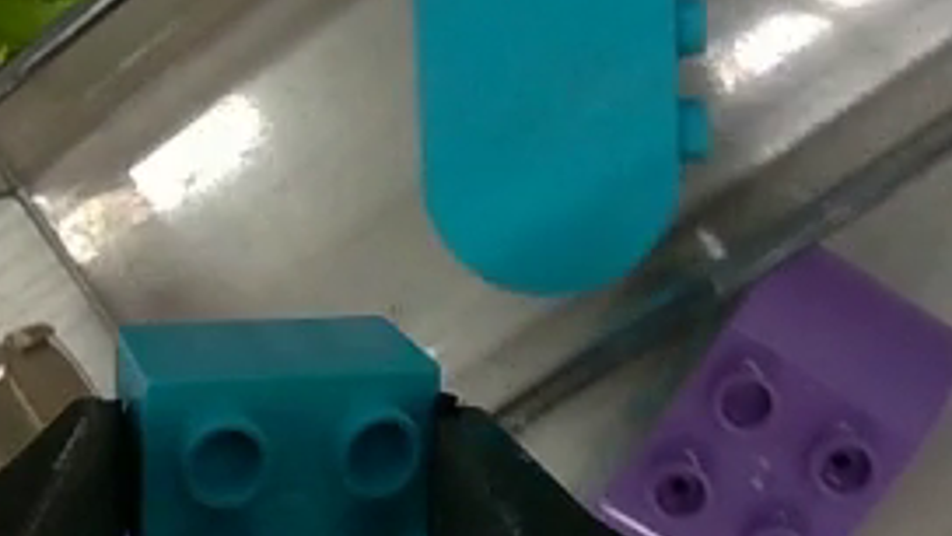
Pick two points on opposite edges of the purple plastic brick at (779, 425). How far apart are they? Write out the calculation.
Physical size ≈ 2.9 cm
Edge pixels: (701, 368), (877, 496)
Size in pixels = √((877 - 701)² + (496 - 368)²) = 218 px
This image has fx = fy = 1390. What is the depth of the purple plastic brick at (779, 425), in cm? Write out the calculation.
Distance from the camera = focal length × physical size / size in pixels = 1390 × 2.9 / 218 = 18.5 cm
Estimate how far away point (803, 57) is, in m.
0.23
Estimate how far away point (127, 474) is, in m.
0.14
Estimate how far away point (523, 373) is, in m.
0.24
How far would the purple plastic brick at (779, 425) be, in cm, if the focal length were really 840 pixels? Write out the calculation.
Distance from the camera = focal length × physical size / size in pixels = 840 × 2.9 / 218 = 11.2 cm
